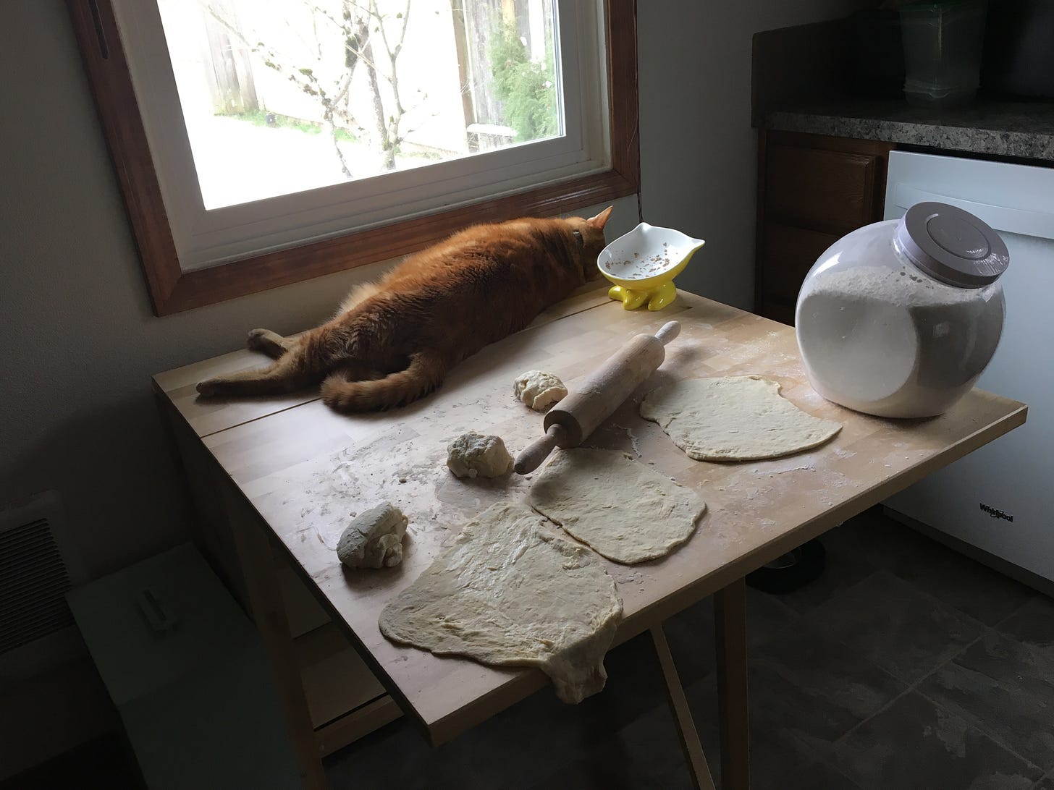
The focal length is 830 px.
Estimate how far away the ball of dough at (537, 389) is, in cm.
124.3
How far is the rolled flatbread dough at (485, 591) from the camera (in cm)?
86.6
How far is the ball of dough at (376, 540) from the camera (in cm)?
93.9
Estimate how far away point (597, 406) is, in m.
1.145
